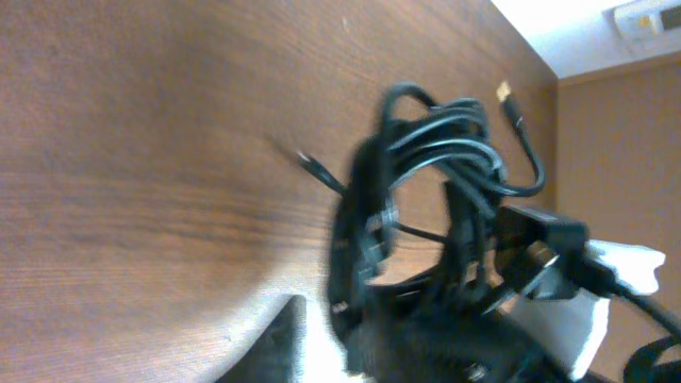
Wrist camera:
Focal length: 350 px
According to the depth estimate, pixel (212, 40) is 25 centimetres from the camera.
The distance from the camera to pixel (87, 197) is 20 centimetres.
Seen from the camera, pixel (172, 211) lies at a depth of 23 centimetres.
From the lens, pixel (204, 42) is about 25 centimetres away.
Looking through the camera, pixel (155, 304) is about 22 centimetres away.
